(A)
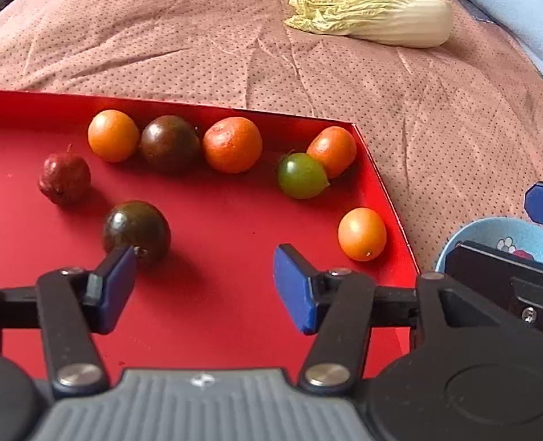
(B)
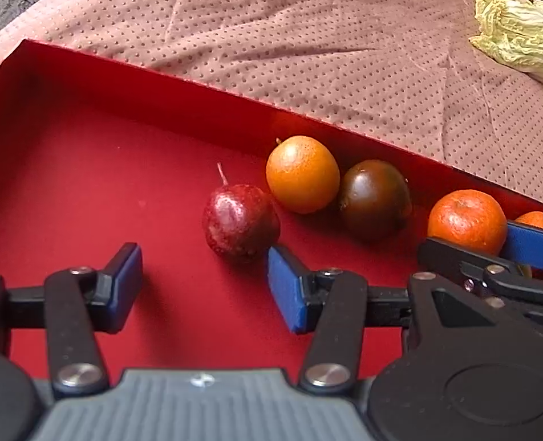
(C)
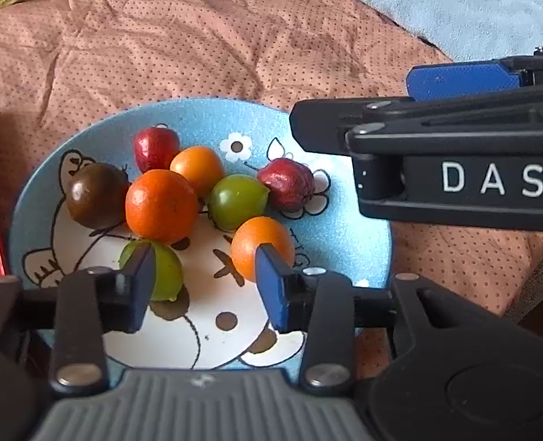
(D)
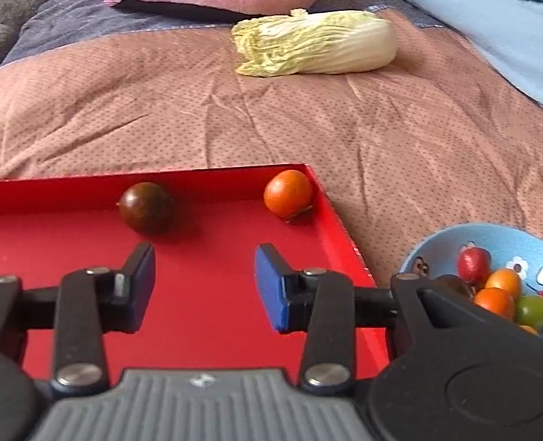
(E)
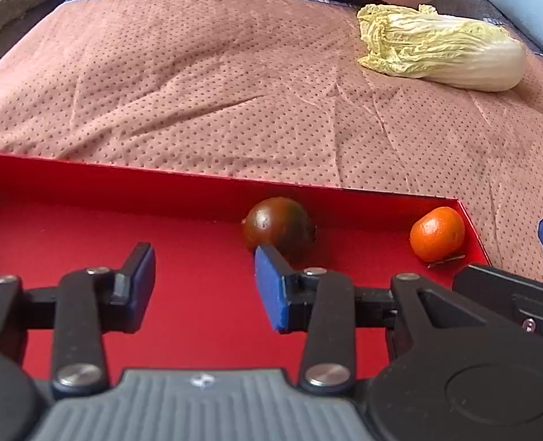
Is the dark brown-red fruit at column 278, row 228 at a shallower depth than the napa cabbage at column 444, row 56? Yes
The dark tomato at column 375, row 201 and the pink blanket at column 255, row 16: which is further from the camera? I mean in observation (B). The pink blanket
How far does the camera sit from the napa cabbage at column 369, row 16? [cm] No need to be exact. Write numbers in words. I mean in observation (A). Forty-three centimetres
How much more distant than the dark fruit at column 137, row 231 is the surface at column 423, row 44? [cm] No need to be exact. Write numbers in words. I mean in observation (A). Twenty-five centimetres
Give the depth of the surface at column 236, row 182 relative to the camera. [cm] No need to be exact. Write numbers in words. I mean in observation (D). Thirty-four centimetres
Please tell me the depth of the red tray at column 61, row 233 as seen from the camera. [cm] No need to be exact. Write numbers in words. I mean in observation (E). Twenty-two centimetres
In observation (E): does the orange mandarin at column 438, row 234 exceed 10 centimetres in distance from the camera Yes
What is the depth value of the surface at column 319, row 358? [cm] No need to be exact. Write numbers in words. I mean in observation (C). Seven centimetres
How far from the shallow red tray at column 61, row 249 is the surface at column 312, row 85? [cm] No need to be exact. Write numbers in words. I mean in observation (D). Thirty-three centimetres
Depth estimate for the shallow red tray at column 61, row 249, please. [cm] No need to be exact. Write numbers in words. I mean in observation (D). Twenty-eight centimetres
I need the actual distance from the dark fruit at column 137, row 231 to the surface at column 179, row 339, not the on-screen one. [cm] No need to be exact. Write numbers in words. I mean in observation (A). Six centimetres
